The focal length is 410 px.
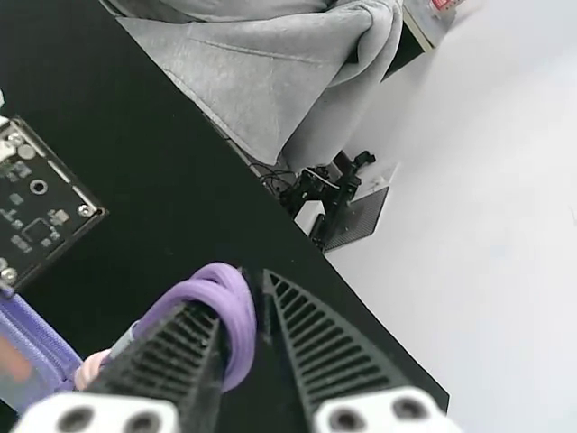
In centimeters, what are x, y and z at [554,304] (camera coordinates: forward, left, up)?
(67.7, -44.8, -15.2)

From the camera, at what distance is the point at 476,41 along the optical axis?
143.2 cm

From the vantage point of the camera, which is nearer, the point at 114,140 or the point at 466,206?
the point at 114,140

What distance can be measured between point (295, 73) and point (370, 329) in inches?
15.10

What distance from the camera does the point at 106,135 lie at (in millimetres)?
436

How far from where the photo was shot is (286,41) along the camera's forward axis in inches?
21.55

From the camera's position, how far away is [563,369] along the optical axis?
1.959ft

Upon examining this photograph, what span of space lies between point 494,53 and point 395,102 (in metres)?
0.37

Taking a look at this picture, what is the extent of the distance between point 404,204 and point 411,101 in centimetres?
54.5

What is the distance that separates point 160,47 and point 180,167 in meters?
0.17

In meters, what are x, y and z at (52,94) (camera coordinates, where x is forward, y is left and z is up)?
(0.415, 0.234, 0.120)

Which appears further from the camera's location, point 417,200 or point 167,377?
point 417,200

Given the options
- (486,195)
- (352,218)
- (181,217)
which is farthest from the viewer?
(352,218)

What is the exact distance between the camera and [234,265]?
479mm

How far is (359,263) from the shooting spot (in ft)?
3.65

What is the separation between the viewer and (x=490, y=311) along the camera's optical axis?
751 millimetres

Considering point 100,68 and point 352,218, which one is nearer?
point 100,68

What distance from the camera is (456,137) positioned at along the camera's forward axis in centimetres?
119.4

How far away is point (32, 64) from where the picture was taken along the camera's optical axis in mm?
412

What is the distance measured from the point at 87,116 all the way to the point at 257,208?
223 mm

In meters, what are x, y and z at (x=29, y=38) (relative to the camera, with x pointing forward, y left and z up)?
(0.421, 0.262, 0.180)

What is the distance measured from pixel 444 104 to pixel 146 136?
1152 millimetres

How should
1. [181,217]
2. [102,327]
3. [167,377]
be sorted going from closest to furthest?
[167,377], [102,327], [181,217]
